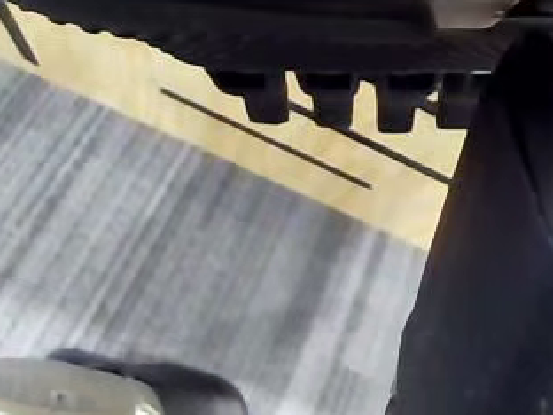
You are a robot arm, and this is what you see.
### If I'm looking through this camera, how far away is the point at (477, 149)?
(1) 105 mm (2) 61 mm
(2)

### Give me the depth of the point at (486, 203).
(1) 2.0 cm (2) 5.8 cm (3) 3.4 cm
(2)

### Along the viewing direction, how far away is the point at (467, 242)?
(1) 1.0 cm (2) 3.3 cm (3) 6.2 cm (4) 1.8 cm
(3)

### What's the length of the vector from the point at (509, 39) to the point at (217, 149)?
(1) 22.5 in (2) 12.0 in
(1)

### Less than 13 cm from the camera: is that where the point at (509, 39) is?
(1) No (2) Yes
(2)

